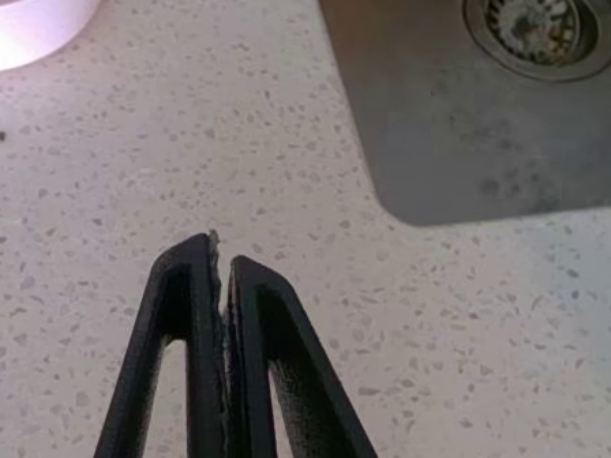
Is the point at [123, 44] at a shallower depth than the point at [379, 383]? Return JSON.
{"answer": false}
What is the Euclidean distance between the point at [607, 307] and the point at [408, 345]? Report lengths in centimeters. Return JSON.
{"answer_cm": 7.0}
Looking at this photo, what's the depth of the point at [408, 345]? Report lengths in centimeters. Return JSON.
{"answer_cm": 30.3}
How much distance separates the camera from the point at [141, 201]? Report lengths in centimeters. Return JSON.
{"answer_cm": 31.6}
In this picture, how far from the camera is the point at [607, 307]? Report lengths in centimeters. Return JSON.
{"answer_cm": 32.2}
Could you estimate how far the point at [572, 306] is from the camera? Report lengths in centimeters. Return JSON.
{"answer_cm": 31.9}
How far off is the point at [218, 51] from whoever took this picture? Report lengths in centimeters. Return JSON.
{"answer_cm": 35.4}
